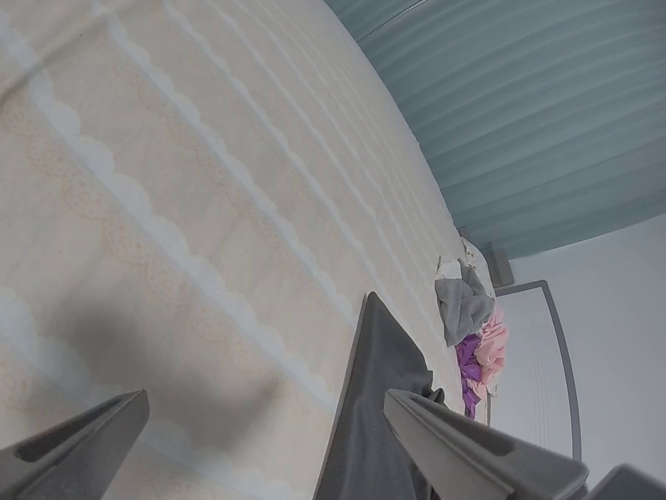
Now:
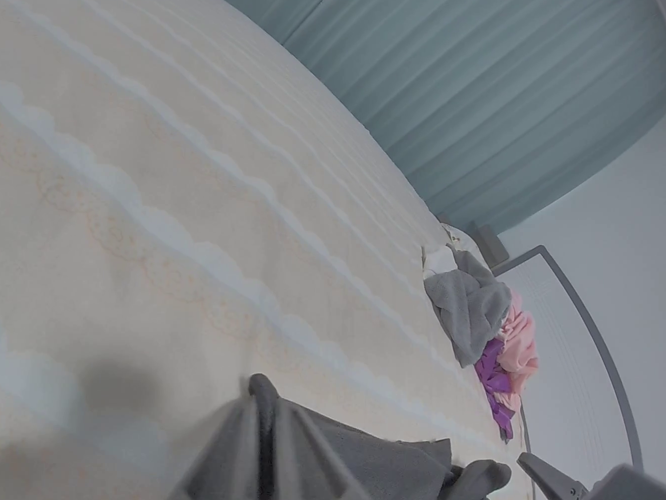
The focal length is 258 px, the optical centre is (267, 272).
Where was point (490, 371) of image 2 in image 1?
[467, 359]
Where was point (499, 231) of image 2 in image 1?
[511, 257]
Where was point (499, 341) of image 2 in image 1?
[477, 337]
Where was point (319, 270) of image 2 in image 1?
[389, 260]
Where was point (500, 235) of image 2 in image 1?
[511, 260]
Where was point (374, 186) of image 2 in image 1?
[416, 205]
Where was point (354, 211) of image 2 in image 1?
[404, 227]
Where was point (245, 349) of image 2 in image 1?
[369, 286]
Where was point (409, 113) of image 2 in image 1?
[456, 133]
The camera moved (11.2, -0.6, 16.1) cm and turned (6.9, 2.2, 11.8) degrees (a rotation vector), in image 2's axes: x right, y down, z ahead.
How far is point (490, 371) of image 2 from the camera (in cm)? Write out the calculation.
In image 1: (467, 359)
Lens distortion: too large to triangulate
Depth: about 36.5 cm
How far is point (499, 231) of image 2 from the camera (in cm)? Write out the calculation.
In image 1: (511, 257)
Lens distortion: too large to triangulate
Depth: about 134.7 cm
